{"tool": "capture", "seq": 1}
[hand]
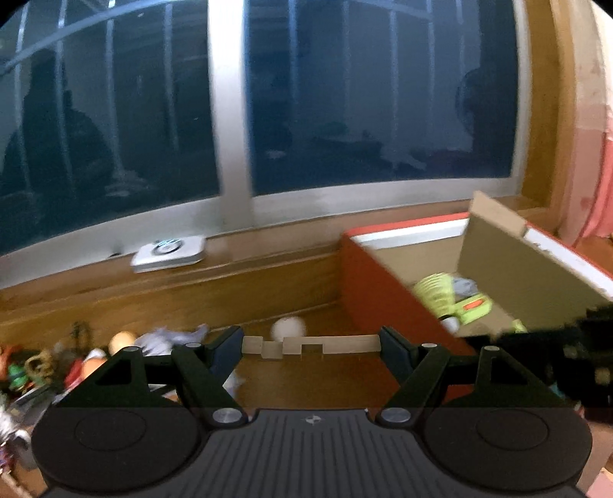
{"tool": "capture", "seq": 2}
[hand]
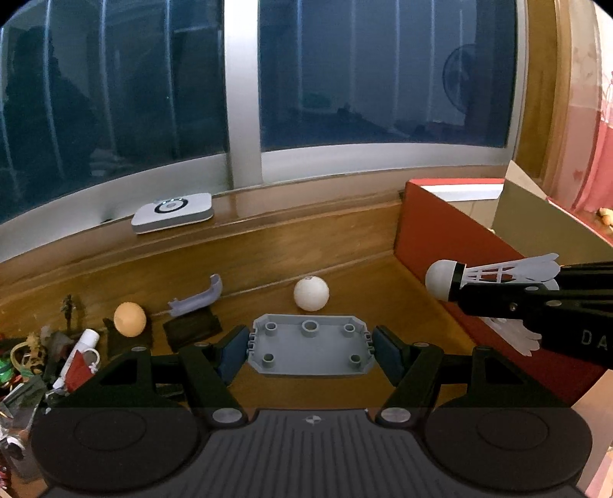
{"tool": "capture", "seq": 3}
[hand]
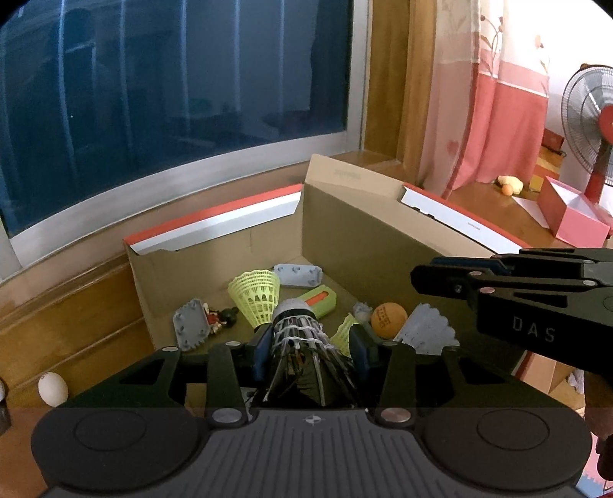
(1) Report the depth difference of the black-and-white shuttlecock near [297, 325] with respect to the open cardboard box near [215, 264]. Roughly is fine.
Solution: -215 millimetres
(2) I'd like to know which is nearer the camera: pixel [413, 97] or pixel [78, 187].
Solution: pixel [78, 187]
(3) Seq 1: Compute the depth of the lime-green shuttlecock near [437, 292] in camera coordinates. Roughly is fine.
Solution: 371 millimetres
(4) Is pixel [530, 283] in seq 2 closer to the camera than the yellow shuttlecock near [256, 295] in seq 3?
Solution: yep
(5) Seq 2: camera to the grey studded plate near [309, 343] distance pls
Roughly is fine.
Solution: 152 millimetres
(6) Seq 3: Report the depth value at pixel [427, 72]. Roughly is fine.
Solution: 493 millimetres
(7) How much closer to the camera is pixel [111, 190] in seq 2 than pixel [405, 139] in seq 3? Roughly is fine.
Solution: 219 millimetres
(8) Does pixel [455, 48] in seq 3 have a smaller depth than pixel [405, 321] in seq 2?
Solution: nope
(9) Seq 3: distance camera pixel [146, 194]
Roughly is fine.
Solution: 358 millimetres
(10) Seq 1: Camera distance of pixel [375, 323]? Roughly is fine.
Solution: 320 millimetres
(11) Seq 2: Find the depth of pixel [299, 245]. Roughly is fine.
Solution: 353 millimetres
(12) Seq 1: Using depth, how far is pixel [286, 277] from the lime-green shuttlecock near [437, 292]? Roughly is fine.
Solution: 209 millimetres
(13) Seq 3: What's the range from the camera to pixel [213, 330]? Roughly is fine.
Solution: 309 millimetres
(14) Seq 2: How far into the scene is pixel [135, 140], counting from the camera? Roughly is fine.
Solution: 318 millimetres
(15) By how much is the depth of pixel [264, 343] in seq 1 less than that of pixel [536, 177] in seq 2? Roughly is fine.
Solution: 431 millimetres
